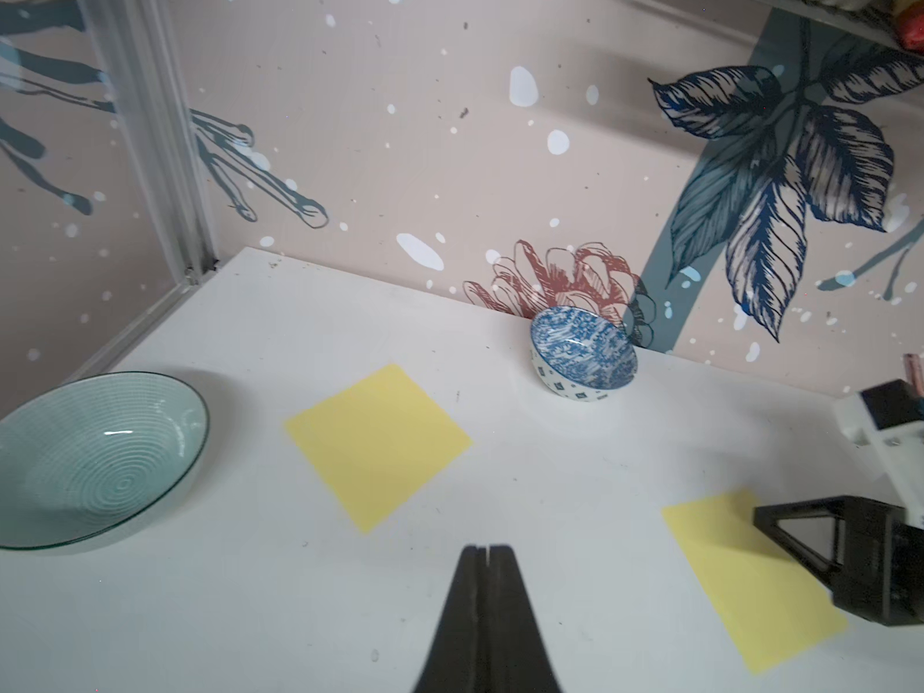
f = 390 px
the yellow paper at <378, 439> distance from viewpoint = 13.6 in
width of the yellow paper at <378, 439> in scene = 4.5 in
